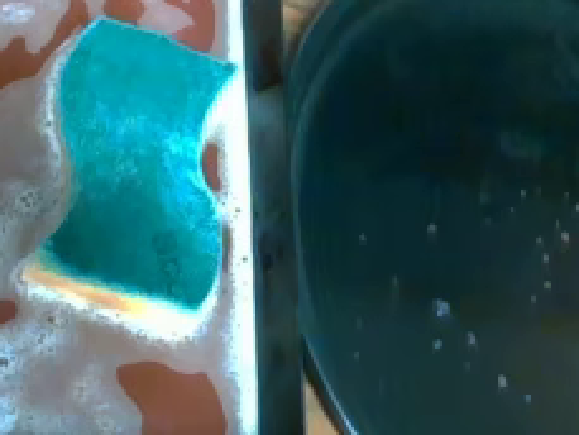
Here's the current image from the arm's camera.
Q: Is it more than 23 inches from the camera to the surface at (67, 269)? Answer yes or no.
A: no
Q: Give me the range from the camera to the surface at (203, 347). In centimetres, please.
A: ~31.5 centimetres
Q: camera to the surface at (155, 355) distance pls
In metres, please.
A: ~0.306 metres
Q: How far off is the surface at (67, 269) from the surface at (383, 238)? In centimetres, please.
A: ~15.2 centimetres
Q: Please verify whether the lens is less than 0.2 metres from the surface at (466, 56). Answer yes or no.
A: no
